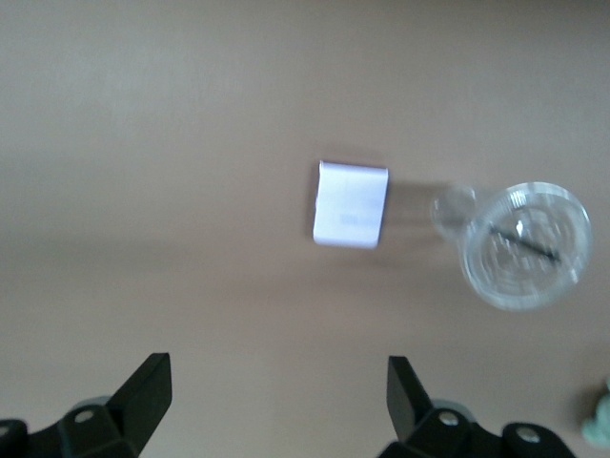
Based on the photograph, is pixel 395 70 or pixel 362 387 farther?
pixel 362 387

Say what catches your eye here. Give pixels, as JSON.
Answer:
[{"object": "clear glass", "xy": [520, 245]}]

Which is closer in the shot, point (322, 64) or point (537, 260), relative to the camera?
point (537, 260)

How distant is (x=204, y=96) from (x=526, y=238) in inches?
12.98

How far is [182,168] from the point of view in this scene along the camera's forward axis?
1.320 feet

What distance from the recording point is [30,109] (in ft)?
1.260

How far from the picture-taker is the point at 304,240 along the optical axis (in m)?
0.427

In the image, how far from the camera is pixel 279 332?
0.456m

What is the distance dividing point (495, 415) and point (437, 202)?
31.1 centimetres

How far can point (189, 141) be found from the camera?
1.297ft

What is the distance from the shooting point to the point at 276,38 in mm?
372

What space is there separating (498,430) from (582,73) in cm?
45.4

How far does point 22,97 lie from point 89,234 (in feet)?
0.509

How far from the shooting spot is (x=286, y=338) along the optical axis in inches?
18.03

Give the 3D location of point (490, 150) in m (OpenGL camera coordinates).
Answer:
(0.202, 0.089, -0.405)

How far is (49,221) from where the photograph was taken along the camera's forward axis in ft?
1.361

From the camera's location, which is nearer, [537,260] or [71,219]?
[537,260]

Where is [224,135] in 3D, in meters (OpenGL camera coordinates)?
(-0.089, 0.102, -0.394)
